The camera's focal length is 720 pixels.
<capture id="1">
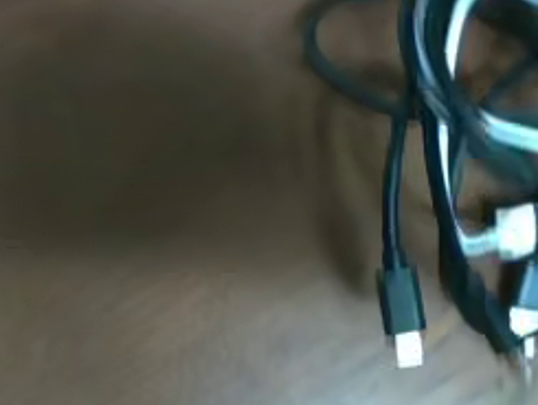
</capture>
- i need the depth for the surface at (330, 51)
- Around 25.0 cm
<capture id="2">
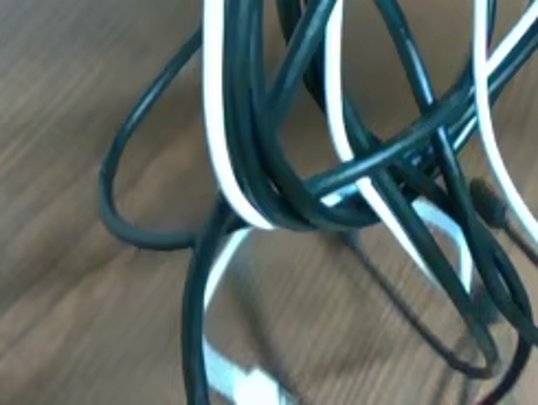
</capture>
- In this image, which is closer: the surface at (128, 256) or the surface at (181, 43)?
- The surface at (128, 256)
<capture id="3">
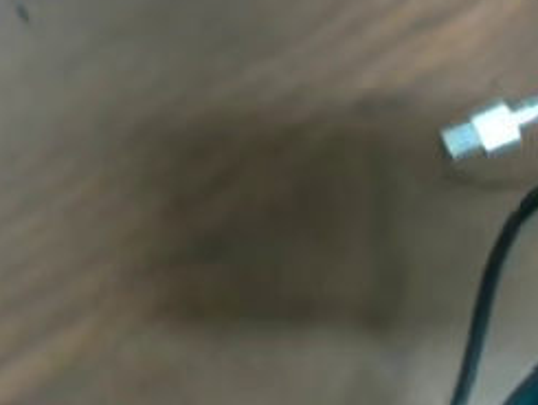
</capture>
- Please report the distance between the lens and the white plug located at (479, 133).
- Around 25.5 cm
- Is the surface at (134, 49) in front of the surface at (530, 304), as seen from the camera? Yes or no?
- No
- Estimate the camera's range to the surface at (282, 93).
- Around 28.2 cm
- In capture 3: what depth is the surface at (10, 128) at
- Around 30.7 cm
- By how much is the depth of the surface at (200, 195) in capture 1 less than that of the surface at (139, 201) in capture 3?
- 4.3 cm
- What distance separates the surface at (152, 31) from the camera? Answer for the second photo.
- Around 43.9 cm
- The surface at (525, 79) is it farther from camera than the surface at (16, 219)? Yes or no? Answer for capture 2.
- Yes
